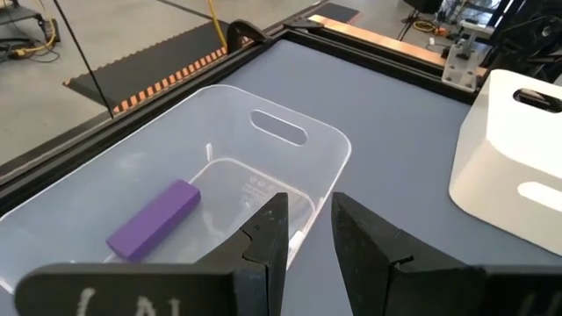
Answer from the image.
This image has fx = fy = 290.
Prompt: The camera is staying still. Which way should the white tray at [518, 158] move so it's centred from side to side in the photo?
Response: Left.

Prompt: The white tray at [518, 158] is where the purple bar has to end up. Which way does it move, left or right?
Response: Right.

Prompt: Image-space vertical direction of the purple bar relative to the white tray at [518, 158]: up or down?
Response: Down.

